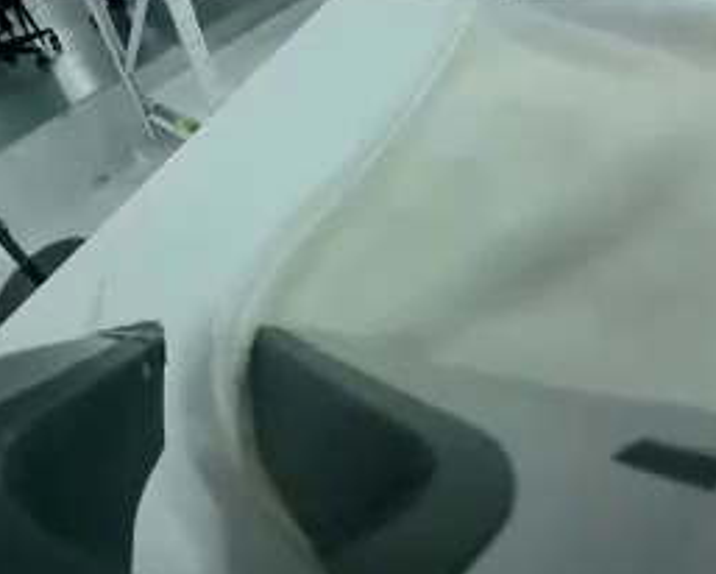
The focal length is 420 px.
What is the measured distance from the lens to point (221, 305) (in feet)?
0.458

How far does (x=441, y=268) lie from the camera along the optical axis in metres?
0.143

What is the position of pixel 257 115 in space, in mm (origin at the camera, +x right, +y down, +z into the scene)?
(-49, -86, 200)

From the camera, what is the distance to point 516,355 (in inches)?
4.91

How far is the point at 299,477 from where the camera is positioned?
0.105 m

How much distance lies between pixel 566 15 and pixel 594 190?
0.442 ft

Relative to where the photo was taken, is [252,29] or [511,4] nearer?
[511,4]

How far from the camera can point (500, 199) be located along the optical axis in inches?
6.13

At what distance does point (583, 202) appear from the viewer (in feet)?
0.494

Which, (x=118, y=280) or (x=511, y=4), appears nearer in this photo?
(x=118, y=280)

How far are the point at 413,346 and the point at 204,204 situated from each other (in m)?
0.099

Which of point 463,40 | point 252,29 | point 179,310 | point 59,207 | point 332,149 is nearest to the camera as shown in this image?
point 179,310

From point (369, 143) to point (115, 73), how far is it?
1611mm

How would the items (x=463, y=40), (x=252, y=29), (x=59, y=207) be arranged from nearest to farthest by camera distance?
1. (x=463, y=40)
2. (x=59, y=207)
3. (x=252, y=29)

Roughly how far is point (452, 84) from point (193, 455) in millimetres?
189

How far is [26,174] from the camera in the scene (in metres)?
1.138

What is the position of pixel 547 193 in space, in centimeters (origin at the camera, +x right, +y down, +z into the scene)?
(6.9, -2.9, 15.4)

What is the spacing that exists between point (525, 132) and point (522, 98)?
0.024 m

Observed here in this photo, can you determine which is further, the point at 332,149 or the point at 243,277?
the point at 332,149

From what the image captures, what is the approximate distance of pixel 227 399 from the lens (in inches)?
5.03

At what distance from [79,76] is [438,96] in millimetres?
1774

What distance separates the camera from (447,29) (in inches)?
9.05

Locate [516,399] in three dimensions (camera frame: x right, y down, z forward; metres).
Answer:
(0.042, 0.031, 0.122)
